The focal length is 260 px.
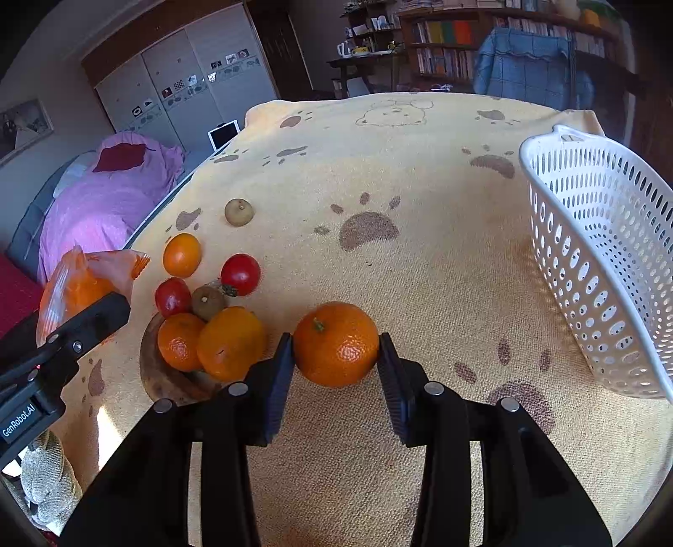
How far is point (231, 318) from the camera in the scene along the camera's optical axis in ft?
0.427

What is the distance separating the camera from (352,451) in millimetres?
103

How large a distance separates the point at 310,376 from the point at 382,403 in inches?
1.57

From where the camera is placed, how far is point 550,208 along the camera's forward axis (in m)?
0.077

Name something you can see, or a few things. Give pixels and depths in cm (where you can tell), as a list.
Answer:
- white basket (597, 253)
- yellow towel (421, 202): 19.0 cm
- mandarin (337, 344): 10.2 cm

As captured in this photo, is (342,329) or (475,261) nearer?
(342,329)

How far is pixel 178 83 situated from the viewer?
2.254 m

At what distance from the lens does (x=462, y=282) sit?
0.142 meters

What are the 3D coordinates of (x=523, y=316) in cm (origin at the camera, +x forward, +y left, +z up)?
(11.7, -10.8, -2.3)

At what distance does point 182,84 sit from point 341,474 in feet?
13.075

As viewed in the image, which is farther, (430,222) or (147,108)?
(147,108)

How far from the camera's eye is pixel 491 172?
0.612 feet

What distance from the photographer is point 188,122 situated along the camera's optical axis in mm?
2703

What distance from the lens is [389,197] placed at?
0.660 feet

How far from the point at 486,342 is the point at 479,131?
258mm

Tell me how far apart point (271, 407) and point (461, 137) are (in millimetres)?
301

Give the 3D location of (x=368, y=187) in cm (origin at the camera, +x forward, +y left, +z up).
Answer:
(21.5, -3.1, 7.6)

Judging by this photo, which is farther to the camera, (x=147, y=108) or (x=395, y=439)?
(x=147, y=108)
